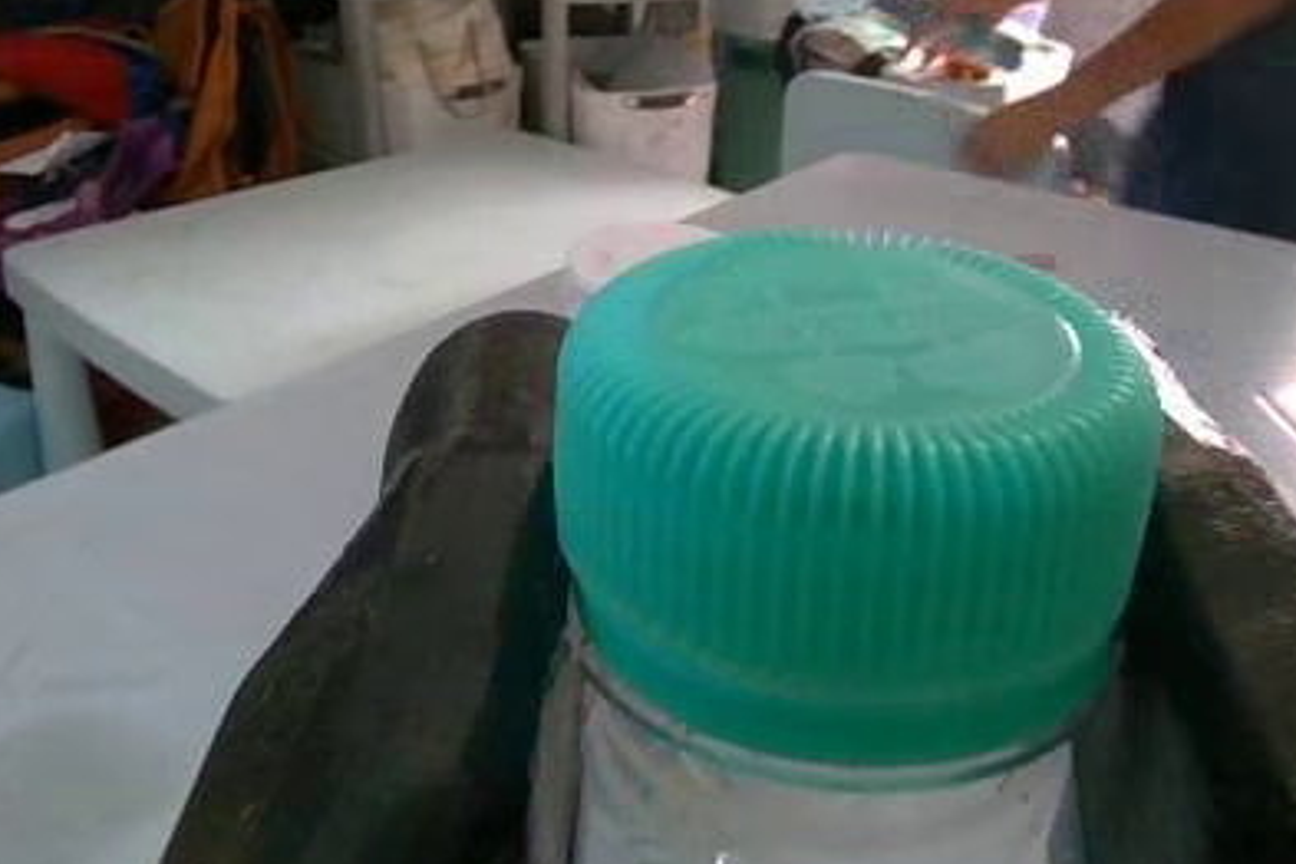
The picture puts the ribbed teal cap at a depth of two inches.
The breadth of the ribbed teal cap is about one inch.
